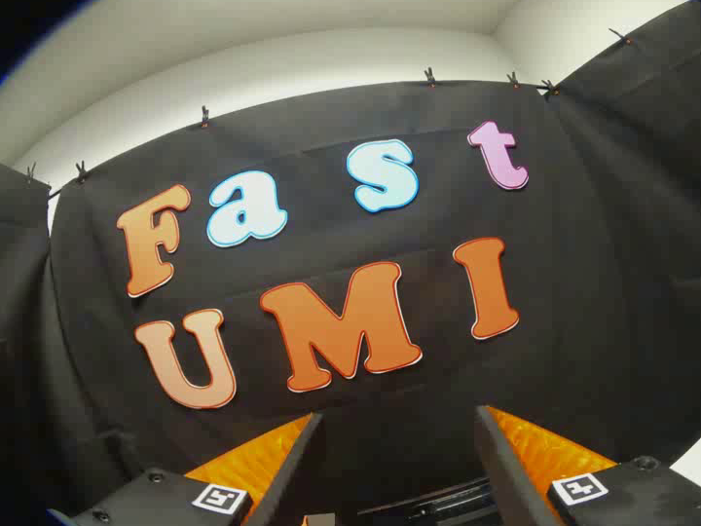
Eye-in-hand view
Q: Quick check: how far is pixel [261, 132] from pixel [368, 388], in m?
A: 1.004 m
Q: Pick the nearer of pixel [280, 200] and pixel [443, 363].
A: Pixel [443, 363]
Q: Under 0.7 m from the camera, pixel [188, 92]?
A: No
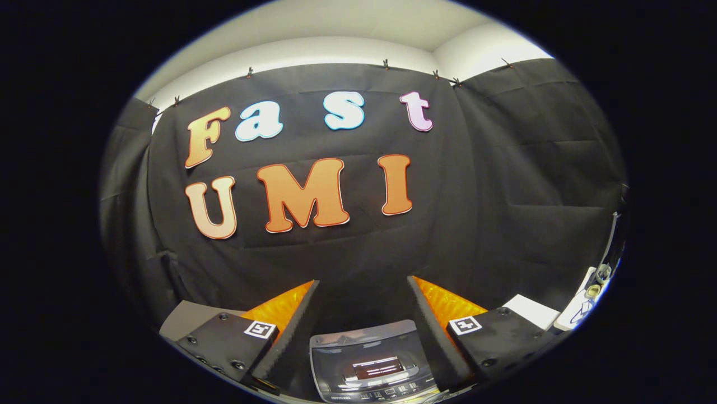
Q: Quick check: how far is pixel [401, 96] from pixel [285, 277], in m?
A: 1.271 m
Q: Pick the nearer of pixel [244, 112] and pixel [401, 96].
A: Pixel [244, 112]
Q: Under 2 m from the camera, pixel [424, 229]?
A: Yes
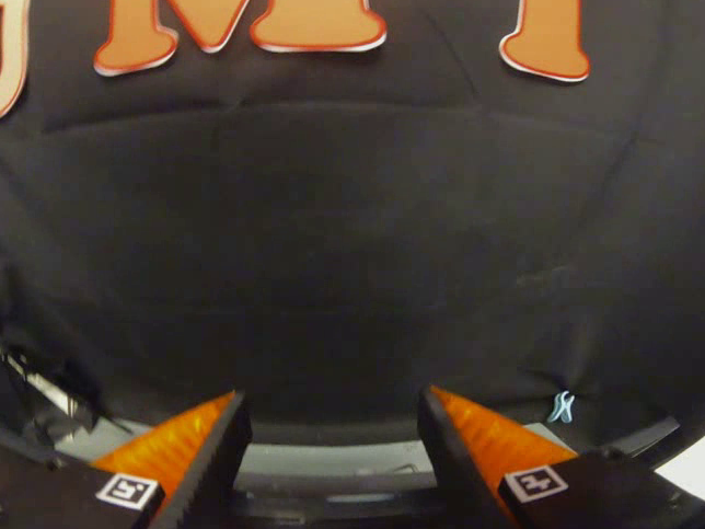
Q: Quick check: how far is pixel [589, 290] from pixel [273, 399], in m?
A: 0.749 m
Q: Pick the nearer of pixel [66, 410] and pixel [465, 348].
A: Pixel [465, 348]
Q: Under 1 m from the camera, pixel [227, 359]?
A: Yes
